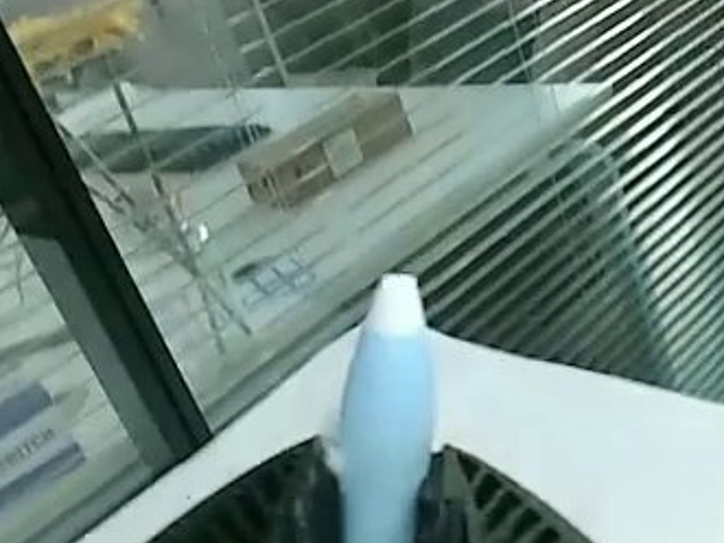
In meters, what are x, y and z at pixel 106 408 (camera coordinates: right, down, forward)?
(-0.192, 0.103, 0.752)

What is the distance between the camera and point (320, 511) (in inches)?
4.84

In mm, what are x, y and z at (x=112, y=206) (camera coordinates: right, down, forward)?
(-179, -46, 728)

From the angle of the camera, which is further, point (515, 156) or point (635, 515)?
point (515, 156)

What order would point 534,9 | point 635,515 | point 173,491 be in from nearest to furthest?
1. point 635,515
2. point 173,491
3. point 534,9

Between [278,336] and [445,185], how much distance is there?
0.691 ft

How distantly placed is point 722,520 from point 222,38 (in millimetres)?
492

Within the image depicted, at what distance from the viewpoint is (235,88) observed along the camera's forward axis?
2.523 feet

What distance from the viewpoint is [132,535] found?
668 mm

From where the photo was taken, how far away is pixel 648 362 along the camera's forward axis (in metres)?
1.08

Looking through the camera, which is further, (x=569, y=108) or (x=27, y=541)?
(x=569, y=108)

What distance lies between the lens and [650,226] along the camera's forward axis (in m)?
1.06

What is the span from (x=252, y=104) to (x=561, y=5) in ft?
1.14

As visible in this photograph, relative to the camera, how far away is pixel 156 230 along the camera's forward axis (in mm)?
751

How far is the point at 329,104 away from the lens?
0.82m

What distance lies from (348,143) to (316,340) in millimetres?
168

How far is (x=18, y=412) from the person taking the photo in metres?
0.72

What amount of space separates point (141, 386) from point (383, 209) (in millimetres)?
263

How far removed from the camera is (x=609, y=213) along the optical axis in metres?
1.02

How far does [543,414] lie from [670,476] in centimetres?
10.3

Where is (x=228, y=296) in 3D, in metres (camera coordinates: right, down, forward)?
(-0.106, 0.020, 0.792)

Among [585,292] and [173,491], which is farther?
[585,292]

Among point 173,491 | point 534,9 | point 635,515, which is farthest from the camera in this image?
point 534,9
